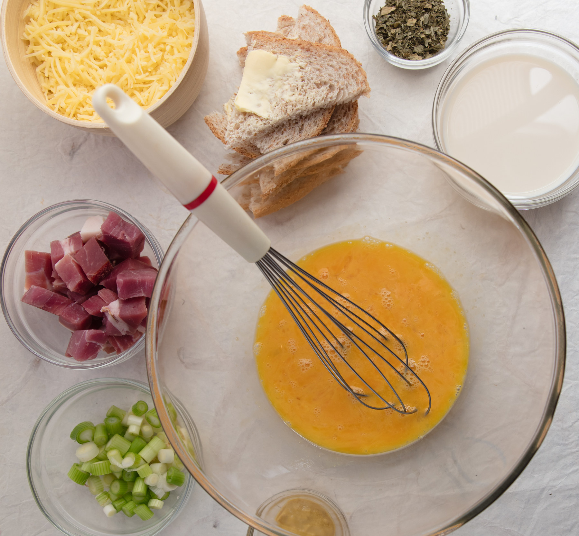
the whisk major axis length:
260 millimetres.
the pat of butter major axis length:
40 millimetres.
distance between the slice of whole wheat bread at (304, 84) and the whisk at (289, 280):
129 millimetres.
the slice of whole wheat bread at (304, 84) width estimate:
56 millimetres.
